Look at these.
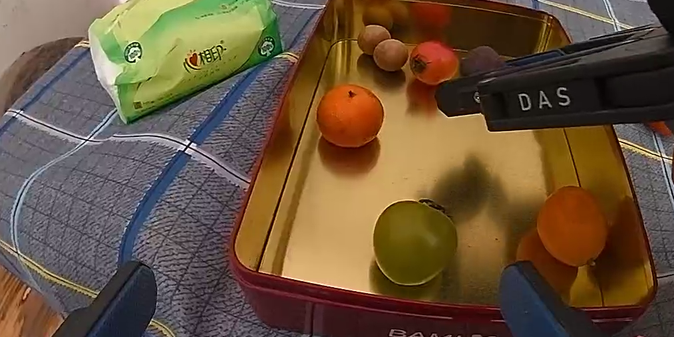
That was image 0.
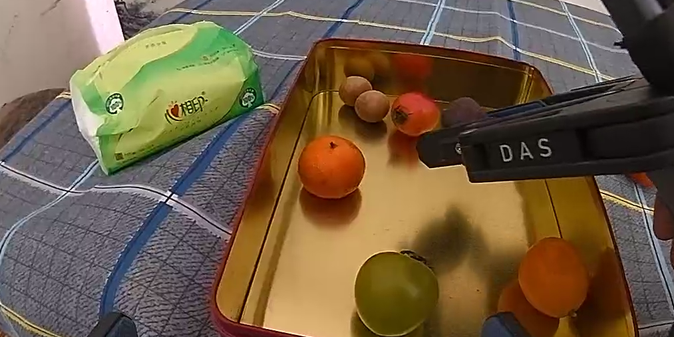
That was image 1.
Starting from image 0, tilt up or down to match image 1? Up.
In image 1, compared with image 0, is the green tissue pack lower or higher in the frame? Lower.
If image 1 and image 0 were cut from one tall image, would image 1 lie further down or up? Up.
